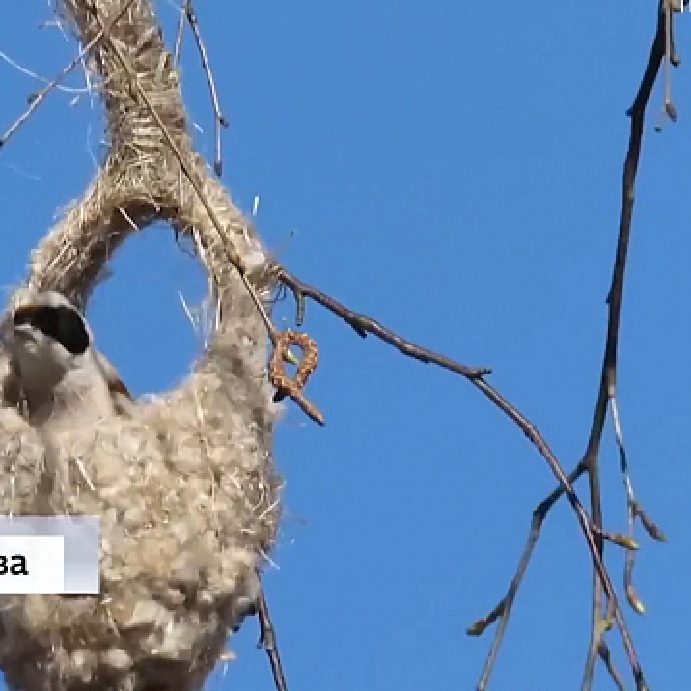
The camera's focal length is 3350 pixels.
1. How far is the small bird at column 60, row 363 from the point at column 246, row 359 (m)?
0.053 m
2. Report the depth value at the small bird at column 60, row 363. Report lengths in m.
0.827 m
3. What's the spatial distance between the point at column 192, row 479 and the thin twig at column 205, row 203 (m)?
0.099 m
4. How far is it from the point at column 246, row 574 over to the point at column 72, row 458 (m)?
0.054 m
